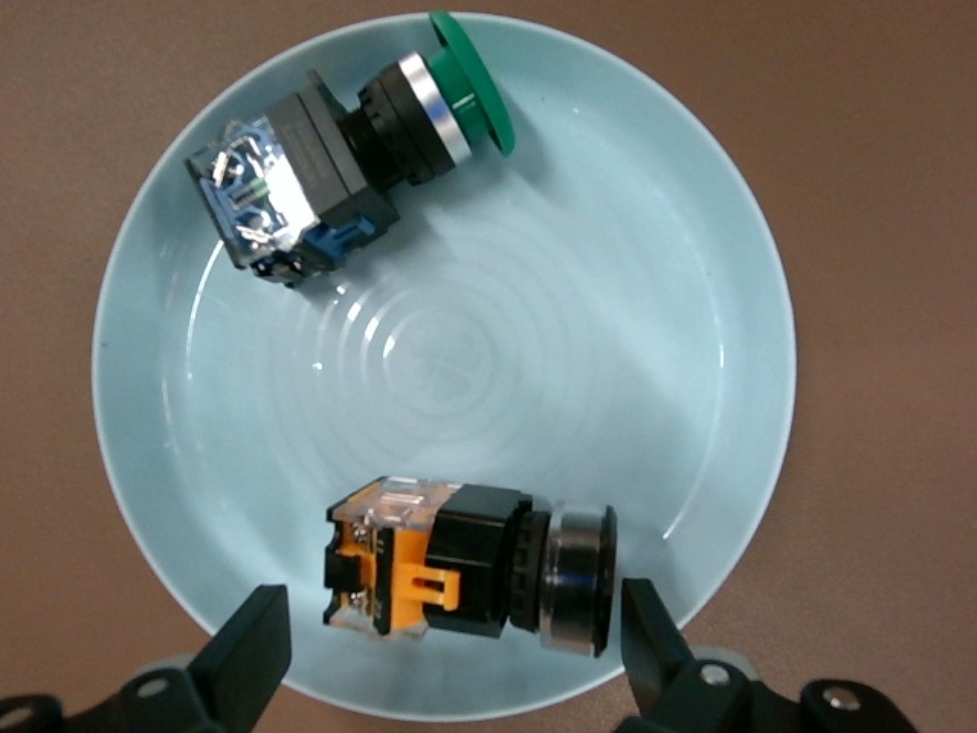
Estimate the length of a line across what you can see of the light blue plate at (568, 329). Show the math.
Physical size ~ 18.1 cm
Edge pixels: (93, 368), (794, 368)
Apparent size = 794 - 93 = 701 px
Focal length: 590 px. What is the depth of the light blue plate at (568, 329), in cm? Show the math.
Depth = focal length * physical size / apparent size = 590 * 18.1 / 701 = 15.2 cm
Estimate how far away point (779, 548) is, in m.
0.159
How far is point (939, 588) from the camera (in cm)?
15.5
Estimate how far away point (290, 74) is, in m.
0.153
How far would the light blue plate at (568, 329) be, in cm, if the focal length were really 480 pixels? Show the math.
Depth = focal length * physical size / apparent size = 480 * 18.1 / 701 = 12.4 cm
